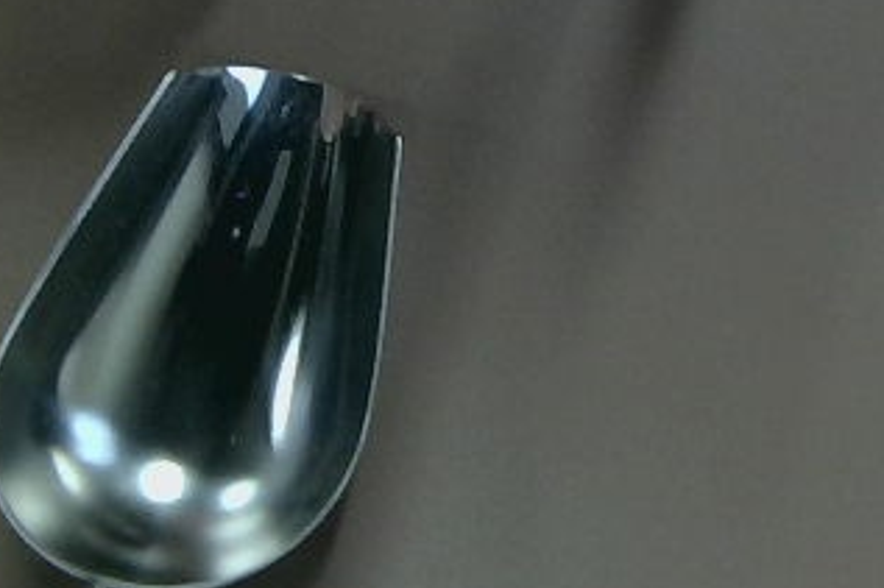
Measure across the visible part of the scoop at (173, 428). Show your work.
Real size ≈ 9.5 cm
Endpoints: (10, 329), (322, 519)
Size in the image = √((322 − 10)² + (519 − 329)²) = 365 px
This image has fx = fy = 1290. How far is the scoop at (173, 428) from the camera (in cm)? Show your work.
Depth = focal length × real size ÷ size in the image = 1290 × 9.5 ÷ 365 = 33.6 cm
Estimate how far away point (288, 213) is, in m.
0.37
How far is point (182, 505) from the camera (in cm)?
34.5
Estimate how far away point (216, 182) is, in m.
0.36
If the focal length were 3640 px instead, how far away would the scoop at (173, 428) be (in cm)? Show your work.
Depth = focal length × real size ÷ size in the image = 3640 × 9.5 ÷ 365 = 94.7 cm
